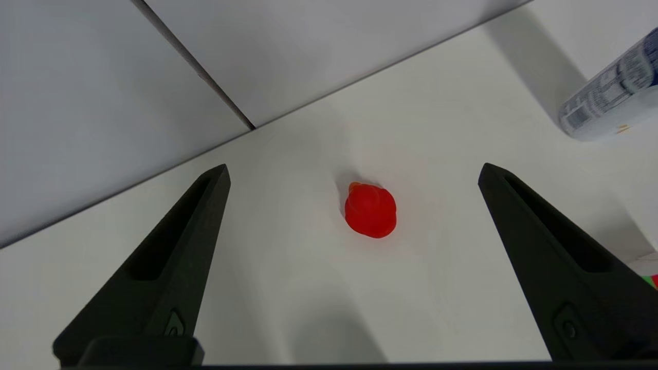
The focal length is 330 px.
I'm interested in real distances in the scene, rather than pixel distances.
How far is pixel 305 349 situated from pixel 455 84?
0.970 feet

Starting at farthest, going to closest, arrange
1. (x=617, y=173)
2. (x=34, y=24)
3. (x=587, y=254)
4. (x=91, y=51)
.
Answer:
(x=617, y=173), (x=91, y=51), (x=34, y=24), (x=587, y=254)

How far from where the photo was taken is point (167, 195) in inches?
13.70

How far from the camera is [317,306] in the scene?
11.99 inches

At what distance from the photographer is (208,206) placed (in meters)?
0.10

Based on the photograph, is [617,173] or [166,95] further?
[617,173]

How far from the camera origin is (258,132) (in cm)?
35.2

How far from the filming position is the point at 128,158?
1.013 ft

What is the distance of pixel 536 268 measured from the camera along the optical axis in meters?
0.09

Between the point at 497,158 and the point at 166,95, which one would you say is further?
the point at 497,158

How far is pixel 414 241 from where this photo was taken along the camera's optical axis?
1.007 feet

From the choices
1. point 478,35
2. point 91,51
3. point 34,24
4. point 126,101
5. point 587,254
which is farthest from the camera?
point 478,35

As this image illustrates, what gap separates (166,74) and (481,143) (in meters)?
0.28

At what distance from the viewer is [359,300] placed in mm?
301

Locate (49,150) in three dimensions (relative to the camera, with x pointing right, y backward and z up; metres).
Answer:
(-0.222, -0.257, 0.030)

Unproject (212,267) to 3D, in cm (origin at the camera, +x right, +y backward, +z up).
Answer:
(-11.9, -32.5, -7.7)

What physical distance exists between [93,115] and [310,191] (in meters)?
0.19

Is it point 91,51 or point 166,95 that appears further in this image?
point 166,95

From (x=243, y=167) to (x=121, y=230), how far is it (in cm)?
14.6

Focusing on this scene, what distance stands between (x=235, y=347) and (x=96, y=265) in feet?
0.56

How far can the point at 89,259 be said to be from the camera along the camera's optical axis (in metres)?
0.34

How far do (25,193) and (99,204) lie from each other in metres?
0.07

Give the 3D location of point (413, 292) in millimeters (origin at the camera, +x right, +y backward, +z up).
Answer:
(71, -297, -93)
